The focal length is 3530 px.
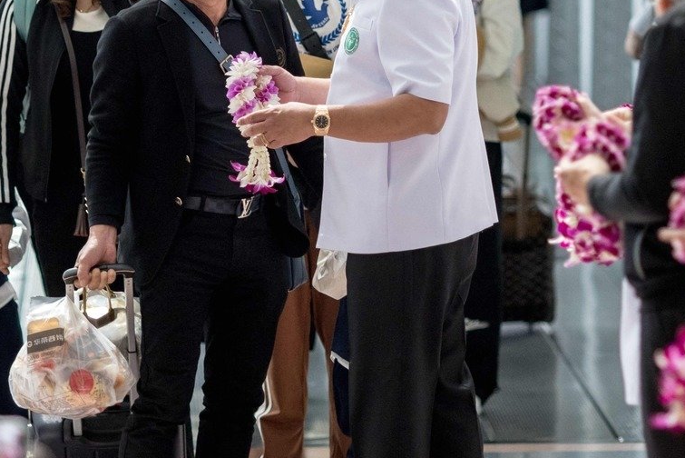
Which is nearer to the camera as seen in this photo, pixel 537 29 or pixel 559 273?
pixel 559 273

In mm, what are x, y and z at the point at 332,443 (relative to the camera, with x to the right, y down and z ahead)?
(-30, 633, 10453)

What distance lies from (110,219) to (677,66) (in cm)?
313

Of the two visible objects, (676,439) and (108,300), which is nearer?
(676,439)

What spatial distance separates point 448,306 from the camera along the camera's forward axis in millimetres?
8448

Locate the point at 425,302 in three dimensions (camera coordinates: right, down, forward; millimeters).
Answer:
(192, 170, 8220)

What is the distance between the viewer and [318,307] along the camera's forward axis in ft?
34.6

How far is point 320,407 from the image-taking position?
1343 cm

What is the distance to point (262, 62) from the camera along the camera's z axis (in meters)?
8.93

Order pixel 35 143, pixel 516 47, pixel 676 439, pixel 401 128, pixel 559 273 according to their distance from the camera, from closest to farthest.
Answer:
pixel 676 439 < pixel 401 128 < pixel 35 143 < pixel 516 47 < pixel 559 273

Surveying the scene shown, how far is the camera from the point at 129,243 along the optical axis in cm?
895

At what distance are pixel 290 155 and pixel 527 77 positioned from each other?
10.6 m

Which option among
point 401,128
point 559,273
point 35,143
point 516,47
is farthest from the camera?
point 559,273

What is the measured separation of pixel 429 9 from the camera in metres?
7.99

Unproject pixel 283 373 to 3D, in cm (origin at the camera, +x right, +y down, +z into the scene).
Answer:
(-17, 42, 1030)

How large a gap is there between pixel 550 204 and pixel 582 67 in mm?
7351

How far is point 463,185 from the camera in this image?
327 inches

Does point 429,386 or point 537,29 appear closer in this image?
point 429,386

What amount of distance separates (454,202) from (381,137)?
1.36 ft

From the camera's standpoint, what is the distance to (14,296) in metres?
10.2

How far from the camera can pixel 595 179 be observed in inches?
247

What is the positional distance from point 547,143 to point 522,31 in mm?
5846

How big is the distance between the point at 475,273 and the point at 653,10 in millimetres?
5613
